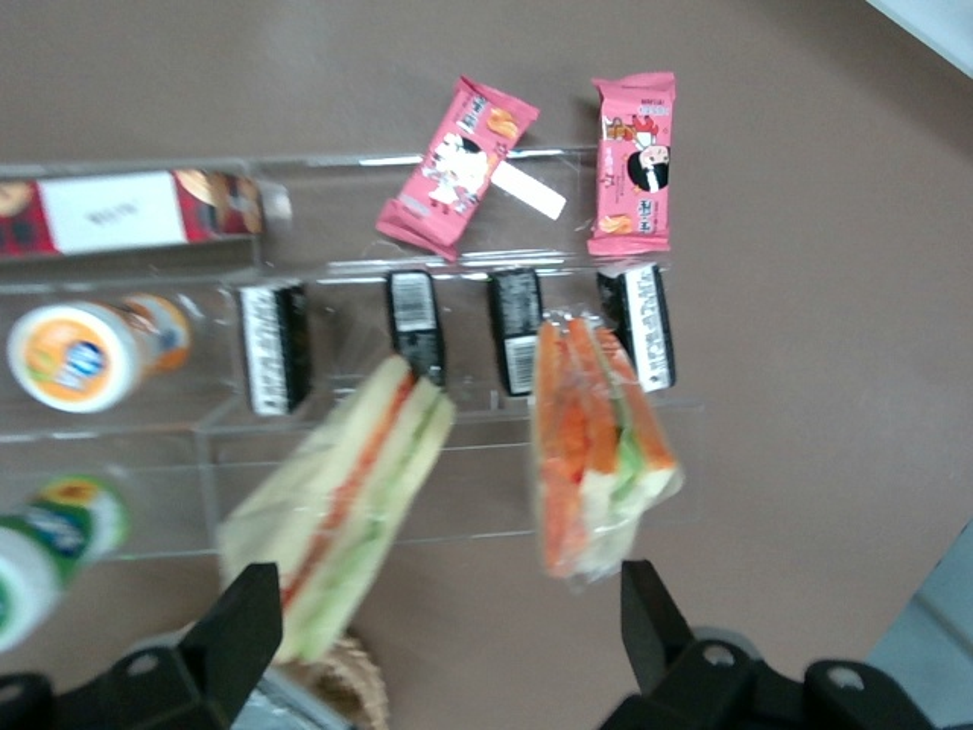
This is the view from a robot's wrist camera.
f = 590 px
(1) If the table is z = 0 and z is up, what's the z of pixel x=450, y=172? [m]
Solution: 0.068
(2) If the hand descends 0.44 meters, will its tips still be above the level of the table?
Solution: no
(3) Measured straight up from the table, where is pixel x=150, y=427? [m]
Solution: 0.017
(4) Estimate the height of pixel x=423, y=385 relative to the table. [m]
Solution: 0.161
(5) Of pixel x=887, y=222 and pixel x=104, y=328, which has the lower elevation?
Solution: pixel x=887, y=222
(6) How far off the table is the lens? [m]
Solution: 0.475
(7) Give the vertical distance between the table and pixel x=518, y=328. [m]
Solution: 0.145
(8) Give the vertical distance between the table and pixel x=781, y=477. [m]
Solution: 0.000
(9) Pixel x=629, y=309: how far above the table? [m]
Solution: 0.144
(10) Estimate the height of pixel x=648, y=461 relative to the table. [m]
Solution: 0.257
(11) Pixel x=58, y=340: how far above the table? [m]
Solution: 0.174
